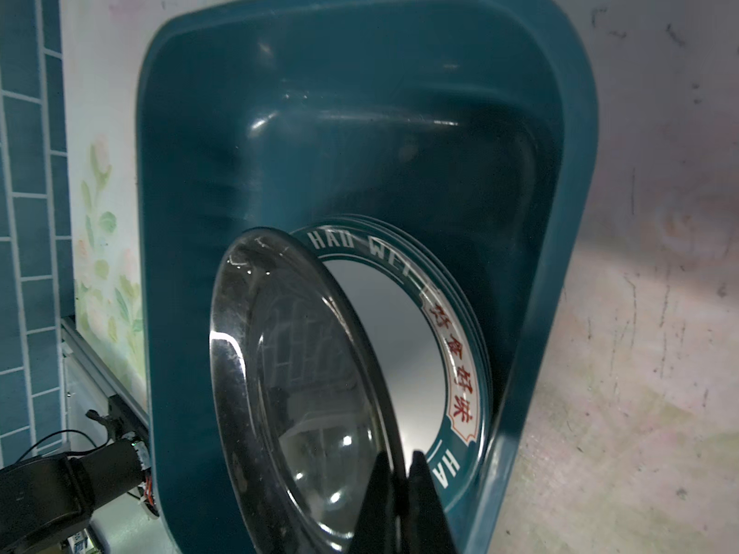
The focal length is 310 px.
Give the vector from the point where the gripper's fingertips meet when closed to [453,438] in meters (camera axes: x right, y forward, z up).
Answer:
(0.031, 0.043, -0.014)

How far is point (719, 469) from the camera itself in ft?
0.386

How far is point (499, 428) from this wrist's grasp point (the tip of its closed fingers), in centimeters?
4.1

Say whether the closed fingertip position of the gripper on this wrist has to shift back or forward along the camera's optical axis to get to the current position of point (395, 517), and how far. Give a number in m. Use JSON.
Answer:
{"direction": "back", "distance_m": 0.022}

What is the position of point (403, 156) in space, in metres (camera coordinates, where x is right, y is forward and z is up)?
(0.021, 0.179, 0.064)

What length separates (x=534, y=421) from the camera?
0.524ft

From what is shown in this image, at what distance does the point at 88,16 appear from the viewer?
391 millimetres

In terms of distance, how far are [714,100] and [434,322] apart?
0.134 m

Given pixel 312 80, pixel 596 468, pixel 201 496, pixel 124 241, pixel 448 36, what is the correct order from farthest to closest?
pixel 124 241
pixel 201 496
pixel 312 80
pixel 596 468
pixel 448 36

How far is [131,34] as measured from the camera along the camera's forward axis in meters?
0.345

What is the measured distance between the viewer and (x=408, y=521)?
0.229 ft

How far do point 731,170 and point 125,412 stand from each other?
644 mm

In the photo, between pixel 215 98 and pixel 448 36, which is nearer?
pixel 448 36

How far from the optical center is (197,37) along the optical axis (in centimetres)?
16.7

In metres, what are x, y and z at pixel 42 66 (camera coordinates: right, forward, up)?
(-0.445, 0.486, 0.271)

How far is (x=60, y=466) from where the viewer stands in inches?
15.11

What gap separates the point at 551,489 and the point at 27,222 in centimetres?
74.5

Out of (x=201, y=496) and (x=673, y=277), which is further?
(x=201, y=496)

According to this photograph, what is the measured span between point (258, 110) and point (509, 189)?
0.565 ft

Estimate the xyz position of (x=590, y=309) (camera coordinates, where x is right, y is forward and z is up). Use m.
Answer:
(0.106, 0.140, -0.015)

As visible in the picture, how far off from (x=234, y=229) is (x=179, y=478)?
0.667 feet

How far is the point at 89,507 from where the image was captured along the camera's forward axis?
0.375 m

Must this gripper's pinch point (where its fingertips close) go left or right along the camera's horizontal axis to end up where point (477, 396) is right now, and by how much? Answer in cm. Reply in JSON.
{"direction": "right", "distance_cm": 3.8}

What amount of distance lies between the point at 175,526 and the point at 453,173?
33.2 cm

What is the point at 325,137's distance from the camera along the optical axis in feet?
0.679

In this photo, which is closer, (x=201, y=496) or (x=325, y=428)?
(x=325, y=428)

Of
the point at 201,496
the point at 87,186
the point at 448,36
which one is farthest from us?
the point at 87,186
